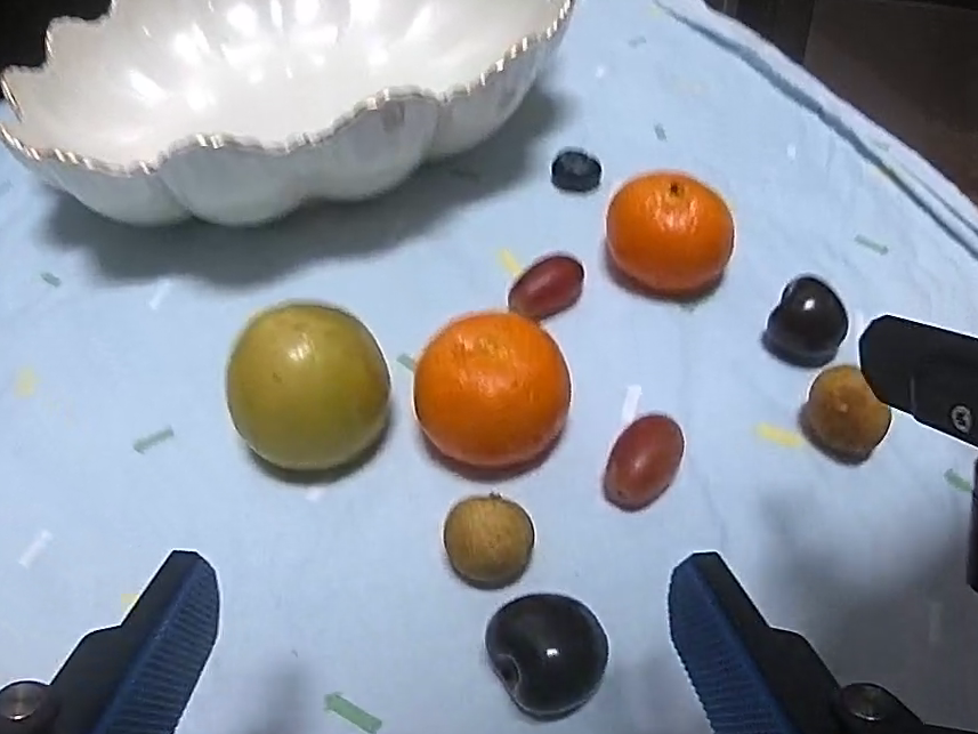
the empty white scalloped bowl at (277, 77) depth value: 37.5 cm
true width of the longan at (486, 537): 2.3 cm
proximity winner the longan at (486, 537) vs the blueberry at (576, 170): The longan
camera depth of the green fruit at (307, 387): 18.2 cm
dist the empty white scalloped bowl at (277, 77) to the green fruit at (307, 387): 26.8 cm
